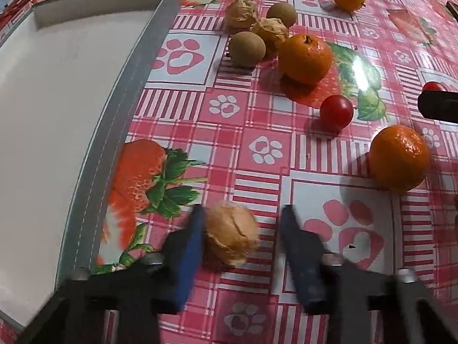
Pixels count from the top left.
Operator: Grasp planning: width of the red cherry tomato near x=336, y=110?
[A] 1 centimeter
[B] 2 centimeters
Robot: B
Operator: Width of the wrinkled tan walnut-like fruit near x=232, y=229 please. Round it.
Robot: 2 centimeters
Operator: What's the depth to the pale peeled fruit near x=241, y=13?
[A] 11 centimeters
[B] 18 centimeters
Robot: B
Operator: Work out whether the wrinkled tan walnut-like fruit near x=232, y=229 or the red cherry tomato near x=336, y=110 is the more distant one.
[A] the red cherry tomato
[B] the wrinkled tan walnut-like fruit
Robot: A
